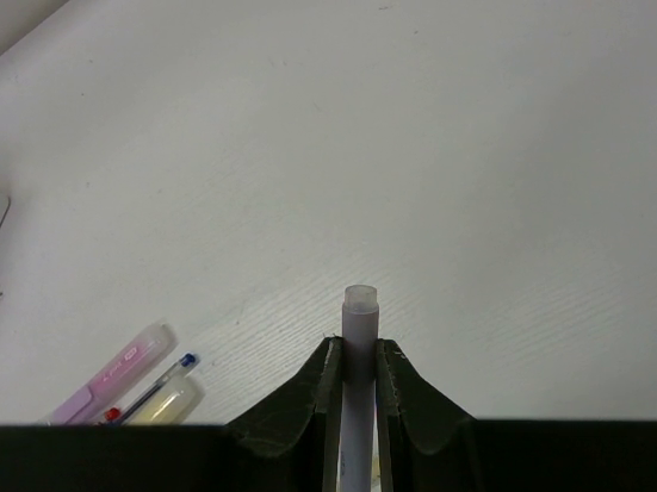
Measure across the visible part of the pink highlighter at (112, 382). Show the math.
Real size ≈ 2.4 cm
Edges: (101, 370), (122, 393)
Apparent size = √((122 - 101)² + (393 - 370)²) = 31 px
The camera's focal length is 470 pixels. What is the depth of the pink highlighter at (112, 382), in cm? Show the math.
Distance = focal length × real size / apparent size = 470 × 2.4 / 31 = 36.4 cm
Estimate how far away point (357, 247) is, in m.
0.33
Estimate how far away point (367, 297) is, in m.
0.14
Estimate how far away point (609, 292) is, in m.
0.27
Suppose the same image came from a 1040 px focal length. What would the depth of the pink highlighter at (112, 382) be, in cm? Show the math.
Distance = focal length × real size / apparent size = 1040 × 2.4 / 31 = 80.5 cm
